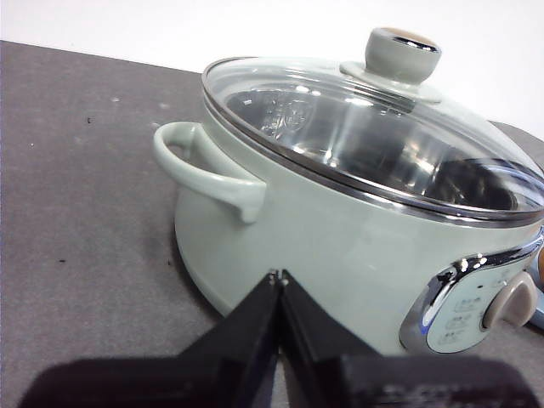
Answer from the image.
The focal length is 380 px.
| gripper opening for the round knob located at (401, 55) | 43 mm |
| the round knob located at (401, 55) range from camera | 230 mm |
